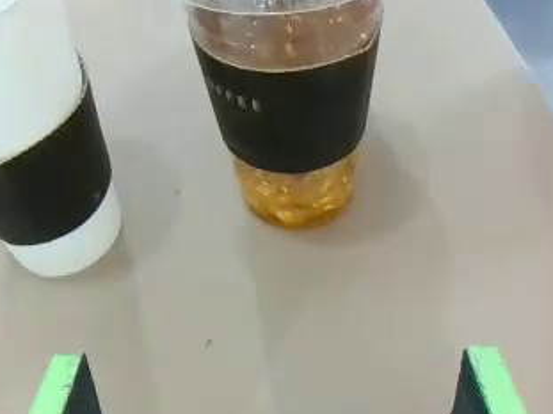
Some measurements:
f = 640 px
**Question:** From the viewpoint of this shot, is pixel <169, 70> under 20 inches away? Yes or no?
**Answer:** Yes

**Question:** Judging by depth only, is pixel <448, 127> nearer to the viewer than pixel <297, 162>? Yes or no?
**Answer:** No

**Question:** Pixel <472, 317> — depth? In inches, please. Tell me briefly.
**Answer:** The camera is 11 inches from pixel <472, 317>.

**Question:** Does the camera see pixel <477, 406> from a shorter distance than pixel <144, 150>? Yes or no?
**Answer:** Yes

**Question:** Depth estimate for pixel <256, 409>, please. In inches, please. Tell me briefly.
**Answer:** Maybe 10 inches.

